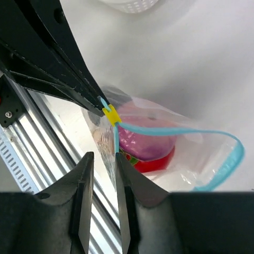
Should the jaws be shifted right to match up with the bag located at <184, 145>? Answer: yep
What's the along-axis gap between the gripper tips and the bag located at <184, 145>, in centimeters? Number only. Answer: 12.0
